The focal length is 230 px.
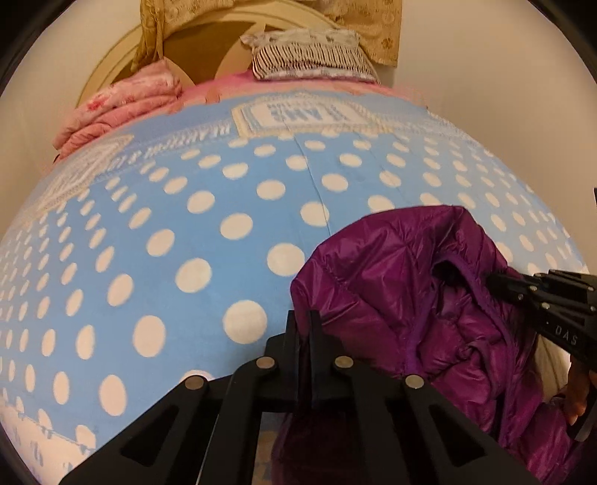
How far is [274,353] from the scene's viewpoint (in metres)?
0.085

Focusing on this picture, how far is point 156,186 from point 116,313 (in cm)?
18.2

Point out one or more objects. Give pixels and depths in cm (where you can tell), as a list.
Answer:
- folded pink quilt [122, 108]
- striped pillow [309, 60]: 72.2 cm
- round headboard [111, 63]
- shiny purple quilted jacket [414, 295]: 14.3 cm

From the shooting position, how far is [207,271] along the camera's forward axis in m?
0.173

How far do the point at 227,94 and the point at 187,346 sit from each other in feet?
2.481

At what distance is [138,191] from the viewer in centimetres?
24.8

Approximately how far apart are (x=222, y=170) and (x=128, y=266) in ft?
0.539

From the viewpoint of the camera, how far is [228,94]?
578 mm

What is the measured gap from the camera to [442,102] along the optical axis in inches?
45.64

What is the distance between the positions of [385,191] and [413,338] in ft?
0.571

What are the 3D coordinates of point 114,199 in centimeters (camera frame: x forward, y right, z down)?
(24.1, -26.6, -8.3)

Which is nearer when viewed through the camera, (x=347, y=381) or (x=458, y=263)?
(x=347, y=381)

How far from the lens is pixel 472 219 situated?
162 millimetres

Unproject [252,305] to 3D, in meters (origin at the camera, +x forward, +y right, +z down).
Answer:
(0.157, -0.034, 0.034)

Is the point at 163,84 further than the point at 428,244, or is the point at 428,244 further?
the point at 163,84

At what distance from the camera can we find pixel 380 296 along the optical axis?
138mm

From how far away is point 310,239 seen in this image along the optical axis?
0.645 feet

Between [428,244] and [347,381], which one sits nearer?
[347,381]
